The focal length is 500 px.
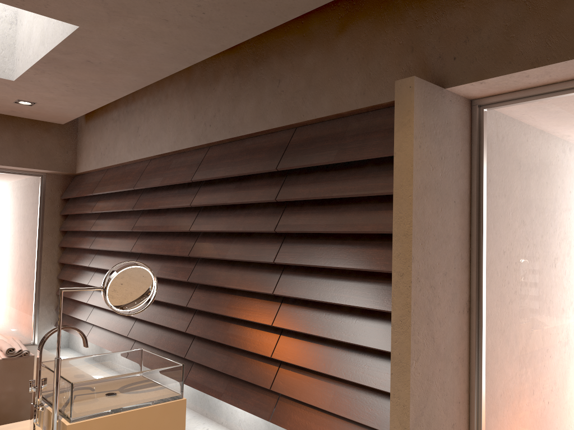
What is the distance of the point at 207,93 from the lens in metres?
3.80

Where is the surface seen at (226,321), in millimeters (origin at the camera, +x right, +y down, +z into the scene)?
(-418, 741, 3450)

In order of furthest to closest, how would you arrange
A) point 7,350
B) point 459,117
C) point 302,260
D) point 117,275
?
point 7,350
point 302,260
point 459,117
point 117,275

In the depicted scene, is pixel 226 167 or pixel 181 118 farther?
pixel 181 118

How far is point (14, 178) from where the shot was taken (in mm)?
5645

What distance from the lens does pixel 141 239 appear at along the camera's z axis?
14.6 ft

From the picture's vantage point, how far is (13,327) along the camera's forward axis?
221 inches

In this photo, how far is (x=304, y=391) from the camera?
9.15ft

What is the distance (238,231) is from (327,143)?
2.94ft

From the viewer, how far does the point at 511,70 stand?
2073 mm

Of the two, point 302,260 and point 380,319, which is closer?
point 380,319

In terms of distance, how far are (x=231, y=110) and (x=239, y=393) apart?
195cm

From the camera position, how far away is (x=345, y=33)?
2778 mm

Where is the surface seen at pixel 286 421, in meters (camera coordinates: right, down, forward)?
(0.00, 1.20, 2.88)

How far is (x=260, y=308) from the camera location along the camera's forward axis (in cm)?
314

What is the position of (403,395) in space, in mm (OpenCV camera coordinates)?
(488, 758, 2084)

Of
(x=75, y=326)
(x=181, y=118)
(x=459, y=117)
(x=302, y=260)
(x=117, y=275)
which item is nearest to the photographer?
(x=117, y=275)

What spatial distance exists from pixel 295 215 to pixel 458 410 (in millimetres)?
1345

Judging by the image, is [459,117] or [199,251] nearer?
[459,117]

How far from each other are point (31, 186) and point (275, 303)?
4.04m

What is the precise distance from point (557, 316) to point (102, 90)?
12.2ft

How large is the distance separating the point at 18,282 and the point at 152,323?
7.73 ft

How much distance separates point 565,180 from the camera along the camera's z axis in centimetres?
216
